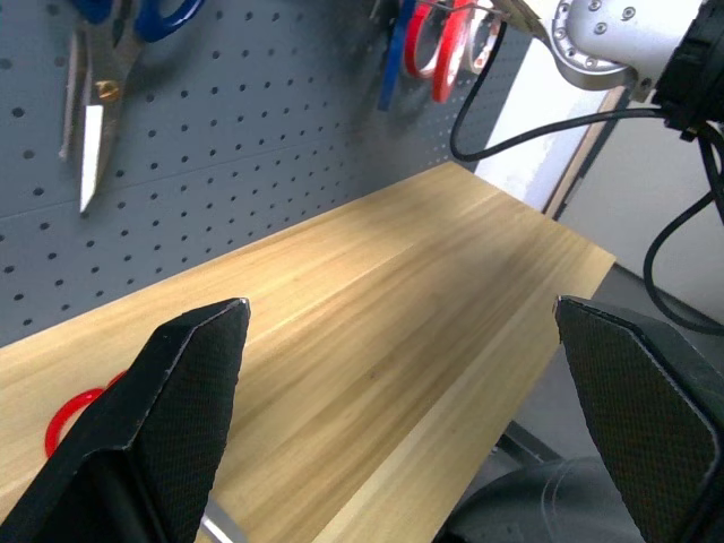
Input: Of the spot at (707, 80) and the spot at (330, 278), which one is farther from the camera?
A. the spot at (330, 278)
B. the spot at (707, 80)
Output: A. the spot at (330, 278)
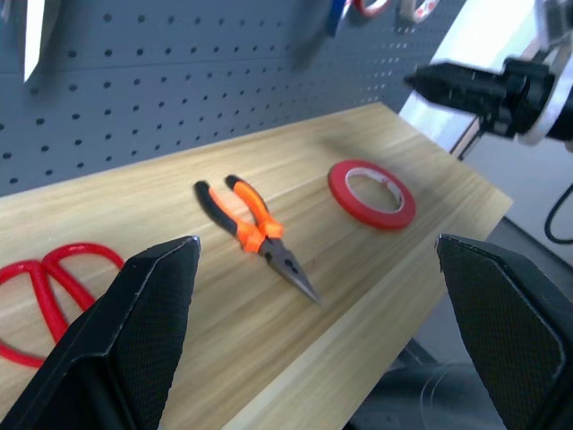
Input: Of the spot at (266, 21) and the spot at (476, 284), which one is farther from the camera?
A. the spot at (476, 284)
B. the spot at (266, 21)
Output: B. the spot at (266, 21)
